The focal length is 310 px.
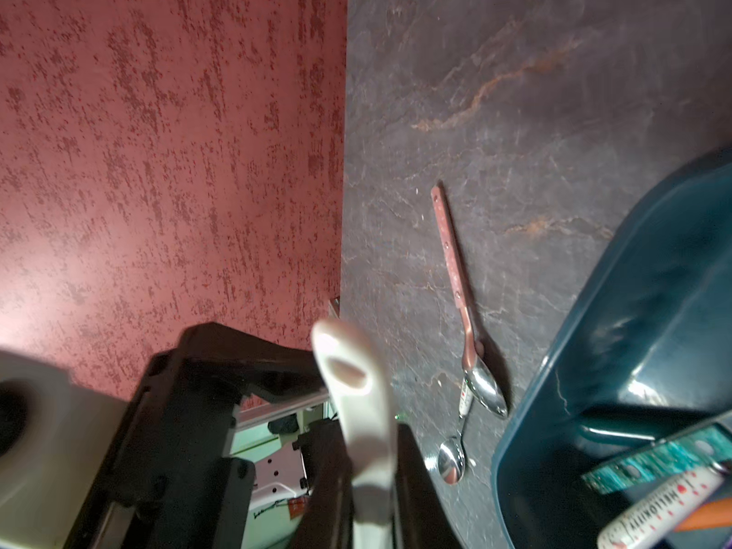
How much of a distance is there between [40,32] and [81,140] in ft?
0.38

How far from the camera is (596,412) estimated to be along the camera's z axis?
0.623 feet

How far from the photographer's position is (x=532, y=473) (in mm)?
211

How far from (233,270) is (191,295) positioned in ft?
0.29

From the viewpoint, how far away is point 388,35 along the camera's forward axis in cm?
35.7

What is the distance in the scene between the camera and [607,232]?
0.18 metres

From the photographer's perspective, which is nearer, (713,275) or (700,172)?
(700,172)

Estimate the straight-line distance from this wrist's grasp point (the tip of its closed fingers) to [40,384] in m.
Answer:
0.10

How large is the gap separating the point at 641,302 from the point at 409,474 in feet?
0.47

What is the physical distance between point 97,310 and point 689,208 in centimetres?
74.4

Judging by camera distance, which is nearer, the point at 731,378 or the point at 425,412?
the point at 731,378

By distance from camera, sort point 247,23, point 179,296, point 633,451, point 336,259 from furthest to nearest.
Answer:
point 336,259, point 179,296, point 247,23, point 633,451

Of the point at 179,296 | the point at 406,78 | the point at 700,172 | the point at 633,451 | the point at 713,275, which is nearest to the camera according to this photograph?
the point at 700,172

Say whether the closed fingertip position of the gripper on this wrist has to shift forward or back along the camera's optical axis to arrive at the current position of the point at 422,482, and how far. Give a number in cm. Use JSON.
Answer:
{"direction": "back", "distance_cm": 2.6}

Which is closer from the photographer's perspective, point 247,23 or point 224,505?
point 224,505

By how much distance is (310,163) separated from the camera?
0.58 m

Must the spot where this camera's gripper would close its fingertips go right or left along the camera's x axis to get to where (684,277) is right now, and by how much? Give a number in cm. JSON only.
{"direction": "right", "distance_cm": 14.7}

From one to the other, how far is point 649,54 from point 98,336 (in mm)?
790

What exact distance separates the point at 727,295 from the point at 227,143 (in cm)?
58.3

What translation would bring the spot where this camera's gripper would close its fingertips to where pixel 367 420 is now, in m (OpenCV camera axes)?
(-0.003, -0.016, -0.021)

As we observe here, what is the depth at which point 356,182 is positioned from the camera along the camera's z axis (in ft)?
1.65

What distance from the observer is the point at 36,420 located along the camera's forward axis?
96 mm

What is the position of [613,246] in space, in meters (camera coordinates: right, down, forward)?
(0.097, -0.010, 0.117)

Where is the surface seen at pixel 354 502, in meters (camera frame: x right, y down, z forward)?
(-0.002, 0.047, 0.069)

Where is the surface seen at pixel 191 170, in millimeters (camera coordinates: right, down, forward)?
(-286, -160, 509)

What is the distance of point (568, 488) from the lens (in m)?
0.21

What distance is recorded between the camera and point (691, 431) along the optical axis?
0.13 m
